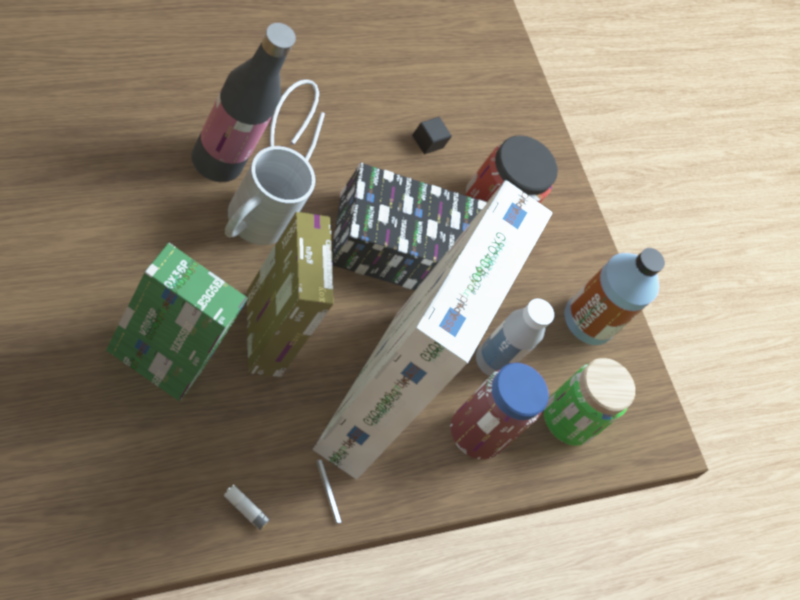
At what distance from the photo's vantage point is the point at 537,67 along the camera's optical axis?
1964mm

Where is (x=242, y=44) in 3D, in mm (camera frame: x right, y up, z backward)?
(-186, 301, -1798)

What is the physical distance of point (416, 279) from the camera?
1.704 m

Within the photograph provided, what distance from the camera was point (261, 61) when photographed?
1538 mm

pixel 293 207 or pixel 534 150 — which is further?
pixel 534 150

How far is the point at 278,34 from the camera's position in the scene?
59.83 inches

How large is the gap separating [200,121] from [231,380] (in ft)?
1.056

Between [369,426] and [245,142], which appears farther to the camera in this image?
[245,142]

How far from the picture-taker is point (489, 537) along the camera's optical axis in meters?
2.506

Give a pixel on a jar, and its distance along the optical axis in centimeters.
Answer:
(499, 411), 156.6 centimeters

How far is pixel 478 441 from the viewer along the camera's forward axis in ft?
5.293

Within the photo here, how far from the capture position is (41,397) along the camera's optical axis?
4.900ft

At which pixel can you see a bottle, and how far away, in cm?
[614,296], 170.3 cm

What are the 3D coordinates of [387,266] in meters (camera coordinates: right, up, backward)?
(-0.014, 0.037, -1.688)

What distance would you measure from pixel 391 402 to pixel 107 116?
0.489 metres

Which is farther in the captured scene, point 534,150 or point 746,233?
point 746,233

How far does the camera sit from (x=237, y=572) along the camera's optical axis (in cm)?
149.6

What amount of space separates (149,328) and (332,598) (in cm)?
98.6

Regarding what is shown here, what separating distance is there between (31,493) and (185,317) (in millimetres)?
223
